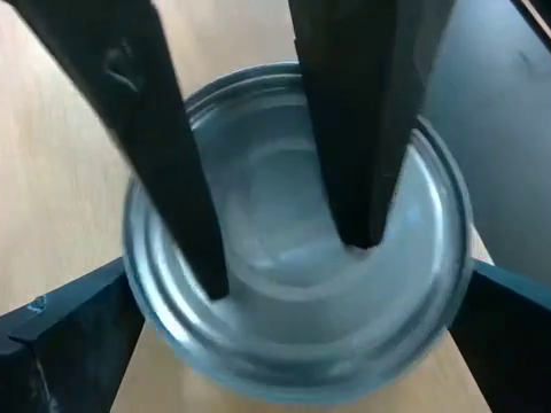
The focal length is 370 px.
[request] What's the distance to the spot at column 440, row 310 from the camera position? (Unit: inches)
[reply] 3 inches.
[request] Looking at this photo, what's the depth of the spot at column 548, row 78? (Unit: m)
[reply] About 0.33 meters from the camera.
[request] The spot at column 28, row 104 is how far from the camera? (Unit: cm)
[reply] Roughly 15 centimeters from the viewpoint.
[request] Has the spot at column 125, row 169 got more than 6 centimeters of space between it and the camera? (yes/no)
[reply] Yes.
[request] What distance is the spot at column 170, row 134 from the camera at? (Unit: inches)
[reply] I'd estimate 3 inches.
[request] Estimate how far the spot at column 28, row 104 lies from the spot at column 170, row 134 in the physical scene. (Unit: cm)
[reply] It comes to 11 centimeters.
